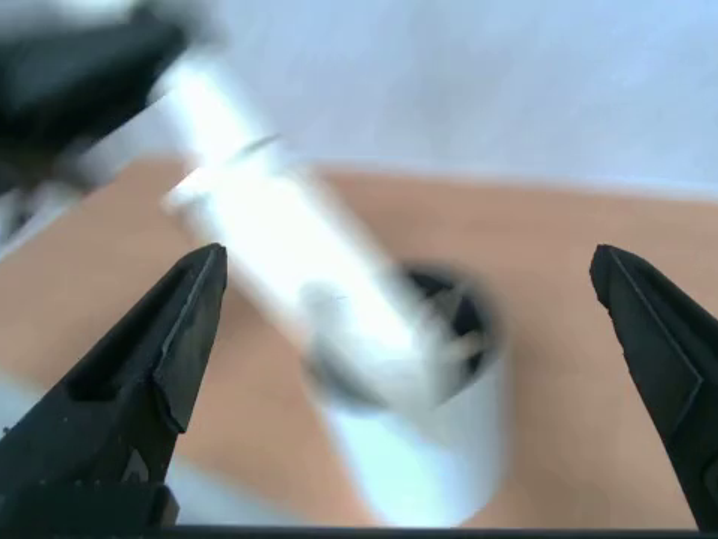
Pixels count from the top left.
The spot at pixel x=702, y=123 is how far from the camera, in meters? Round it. From the lens, the spot at pixel x=702, y=123 is about 0.60 m away.
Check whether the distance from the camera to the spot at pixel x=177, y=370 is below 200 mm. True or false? True.
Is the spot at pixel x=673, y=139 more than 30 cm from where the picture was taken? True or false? True.
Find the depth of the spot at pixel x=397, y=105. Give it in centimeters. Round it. From the lens, the spot at pixel x=397, y=105 is about 81 cm away.
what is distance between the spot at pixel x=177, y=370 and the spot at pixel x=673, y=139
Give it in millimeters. Taking depth into account, the spot at pixel x=177, y=370 and the spot at pixel x=673, y=139 are 729 mm apart.
